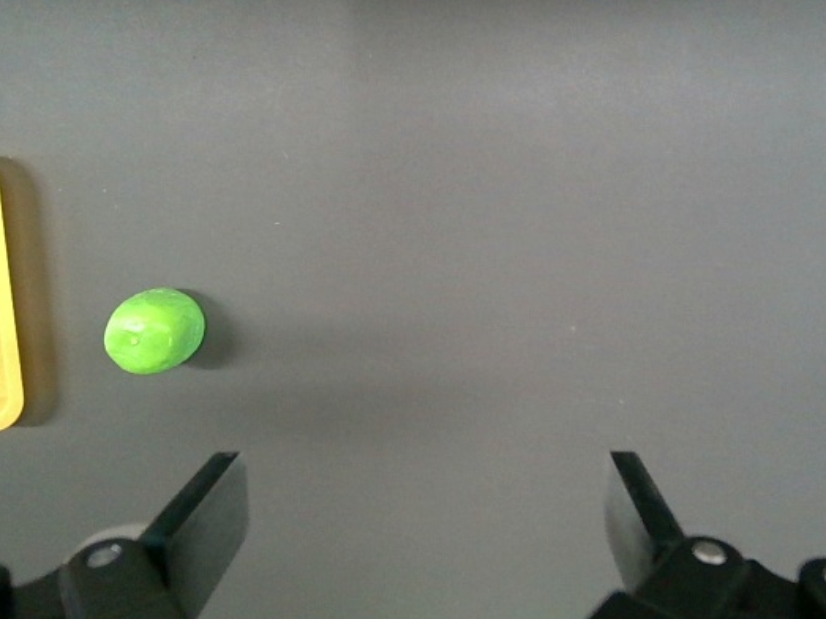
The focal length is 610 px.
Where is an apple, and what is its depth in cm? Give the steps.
Location: (155, 332)
Edge pixels: (136, 294), (173, 368)
Apparent span = √((173 - 136)² + (368 - 294)²) = 83 px
Physical span ≈ 7.2 cm
Depth = focal length · physical span / apparent span = 610 · 7.2 / 83 = 52.9 cm
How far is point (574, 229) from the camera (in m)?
0.560
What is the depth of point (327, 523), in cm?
61.3
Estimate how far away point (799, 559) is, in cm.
60.7
